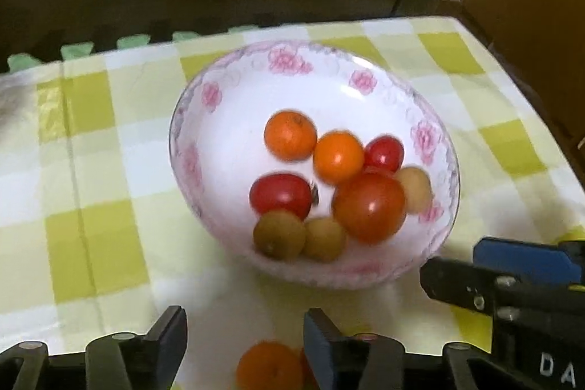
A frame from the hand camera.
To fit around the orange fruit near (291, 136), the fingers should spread 3.2 cm.
